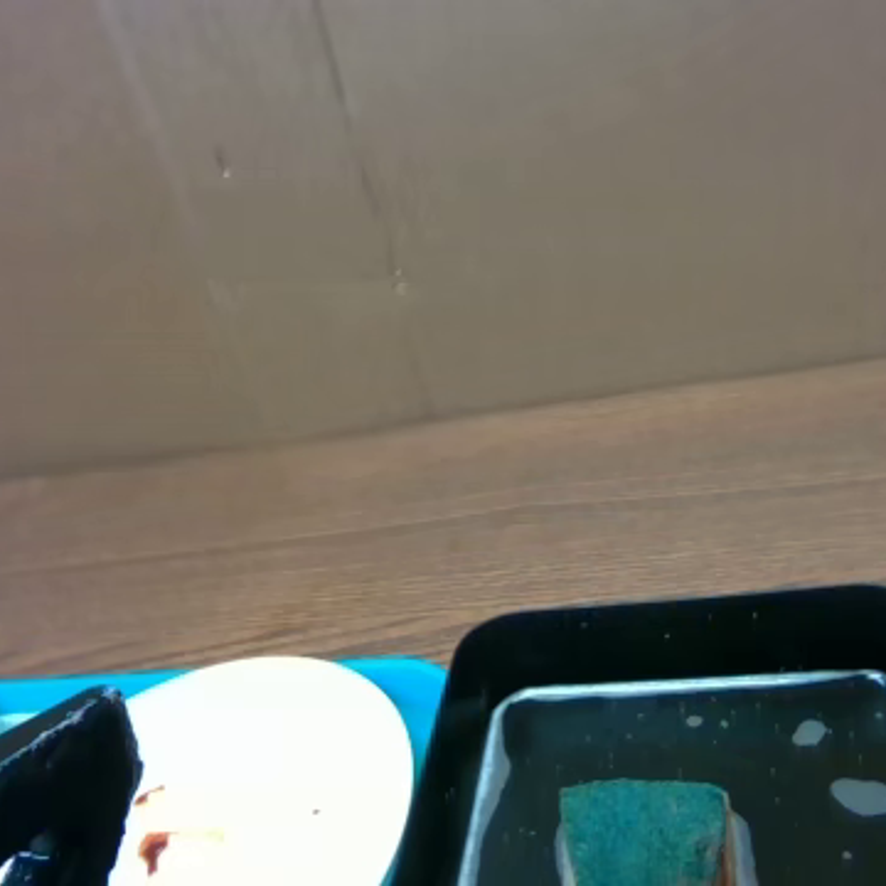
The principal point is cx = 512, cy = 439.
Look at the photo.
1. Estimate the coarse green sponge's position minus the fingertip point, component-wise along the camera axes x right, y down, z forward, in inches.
(1.6, 3.4, 6.1)
